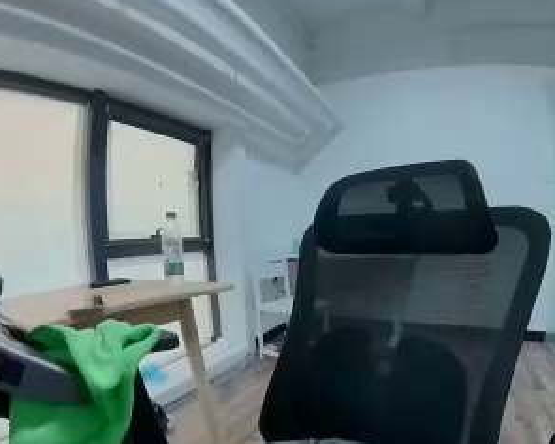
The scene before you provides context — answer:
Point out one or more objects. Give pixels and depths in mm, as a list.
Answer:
- cloth (102, 426): 160 mm

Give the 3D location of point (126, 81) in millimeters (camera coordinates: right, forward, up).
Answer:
(-885, 1598, 848)

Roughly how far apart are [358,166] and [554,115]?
205.0 centimetres

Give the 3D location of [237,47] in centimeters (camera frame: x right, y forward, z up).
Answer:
(-27.0, 176.9, 111.4)

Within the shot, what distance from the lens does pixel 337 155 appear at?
3.064 metres

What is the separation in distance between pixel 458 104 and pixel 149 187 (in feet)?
9.303

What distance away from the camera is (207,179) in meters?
2.464

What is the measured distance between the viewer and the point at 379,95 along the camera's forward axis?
2899 mm

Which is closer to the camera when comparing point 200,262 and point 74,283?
point 74,283

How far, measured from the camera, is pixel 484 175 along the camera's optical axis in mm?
2271

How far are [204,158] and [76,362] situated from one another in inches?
95.09

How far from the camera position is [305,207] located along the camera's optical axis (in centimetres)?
319.1

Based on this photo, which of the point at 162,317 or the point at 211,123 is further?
the point at 211,123

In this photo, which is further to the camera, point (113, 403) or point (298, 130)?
point (298, 130)

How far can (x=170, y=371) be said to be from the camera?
1816 millimetres

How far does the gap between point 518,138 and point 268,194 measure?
245.3cm

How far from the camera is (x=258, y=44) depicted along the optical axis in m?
1.740

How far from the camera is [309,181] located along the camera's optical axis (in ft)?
10.504
